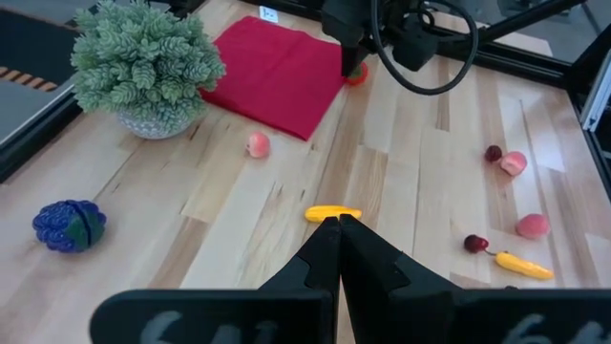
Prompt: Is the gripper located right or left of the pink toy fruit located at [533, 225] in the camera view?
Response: left

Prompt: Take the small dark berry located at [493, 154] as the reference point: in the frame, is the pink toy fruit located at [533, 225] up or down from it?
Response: down

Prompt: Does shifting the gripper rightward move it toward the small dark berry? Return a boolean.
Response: true

